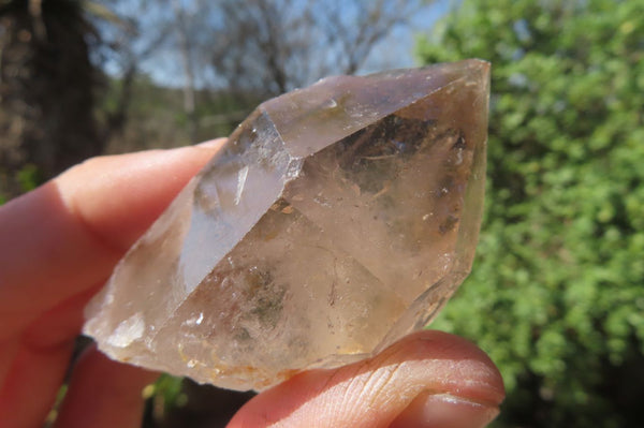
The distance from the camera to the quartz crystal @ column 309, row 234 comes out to 71mm.
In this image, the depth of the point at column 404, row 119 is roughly 72mm.
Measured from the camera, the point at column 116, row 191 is 99mm away.
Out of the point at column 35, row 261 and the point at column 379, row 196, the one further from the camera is the point at column 35, row 261.
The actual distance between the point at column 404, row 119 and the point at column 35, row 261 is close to 63mm.
